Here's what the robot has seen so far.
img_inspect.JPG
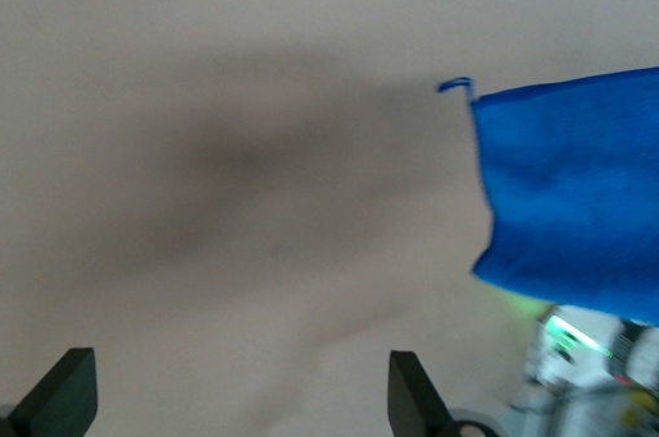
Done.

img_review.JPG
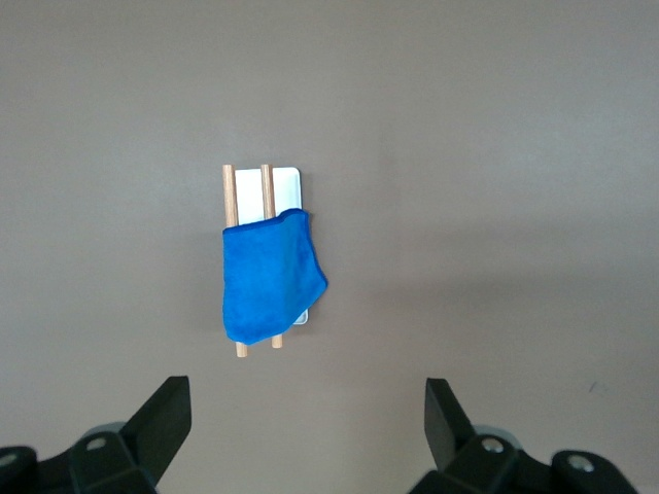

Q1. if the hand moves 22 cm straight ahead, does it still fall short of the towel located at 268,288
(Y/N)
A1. Y

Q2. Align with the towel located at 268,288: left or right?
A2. Left

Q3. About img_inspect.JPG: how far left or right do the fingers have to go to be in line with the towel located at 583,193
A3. 23.8 cm to the right

